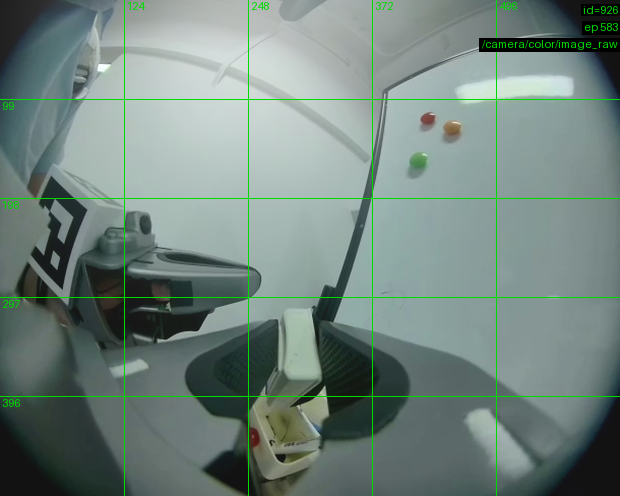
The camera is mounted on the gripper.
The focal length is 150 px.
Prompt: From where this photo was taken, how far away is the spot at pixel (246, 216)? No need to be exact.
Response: I'd say 708 mm.

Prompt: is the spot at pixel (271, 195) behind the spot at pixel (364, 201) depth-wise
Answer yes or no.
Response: Yes.

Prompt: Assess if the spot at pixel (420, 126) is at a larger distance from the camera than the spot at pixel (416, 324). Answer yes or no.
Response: Yes.

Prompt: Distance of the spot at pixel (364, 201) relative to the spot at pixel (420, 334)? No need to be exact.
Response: Close to 220 mm.

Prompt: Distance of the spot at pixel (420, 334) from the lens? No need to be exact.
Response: The camera is 131 mm from the spot at pixel (420, 334).

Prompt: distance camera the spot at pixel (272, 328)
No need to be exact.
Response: That's 100 mm.

